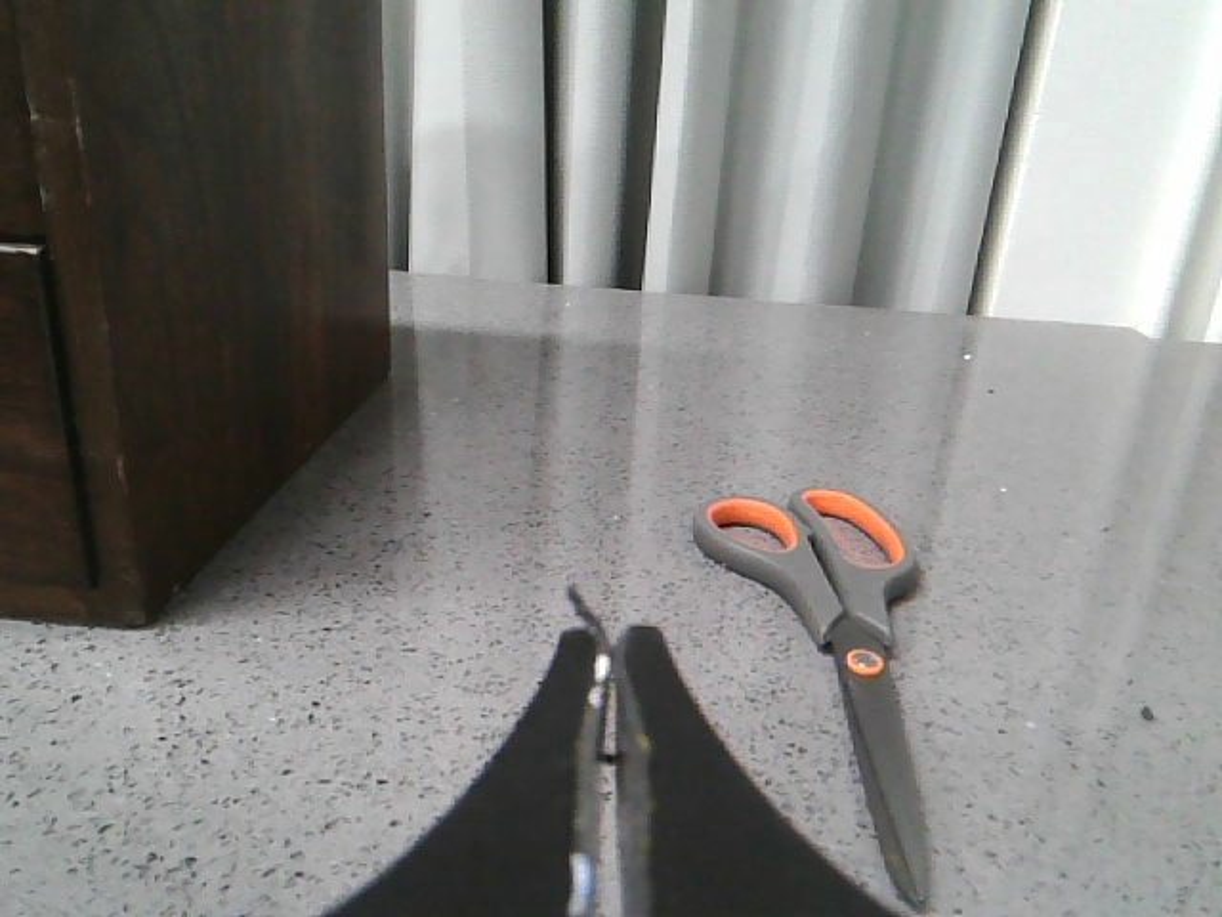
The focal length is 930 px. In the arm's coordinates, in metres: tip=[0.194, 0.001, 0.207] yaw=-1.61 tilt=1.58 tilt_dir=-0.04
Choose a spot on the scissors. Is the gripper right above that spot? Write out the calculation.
Scissors: at (842, 585)
Spot straight below the gripper: below the image
Offset right in the image ≈ 0.078 m
Offset up in the image ≈ 0.178 m
Image right, in the arm's axes = (cos(yaw), sin(yaw)) = (cos(-1.61), sin(-1.61)) = (-0.039, -0.999)
Image up, in the arm's axes = (-sin(yaw), cos(yaw)) = (0.999, -0.039)
Move = offset right × image right + offset up × image up = 0.078 × (-0.039, -0.999) + 0.178 × (0.999, -0.039) = (0.175, -0.085) m
Target = tip + move = (0.194, 0.001) + (0.175, -0.085) = (0.369, -0.084) m
Length of the move = √(0.175² + (-0.085)²) = 0.195 m
Lined up (within 0.02 m)? 0.195 ≥ 0.02, so no
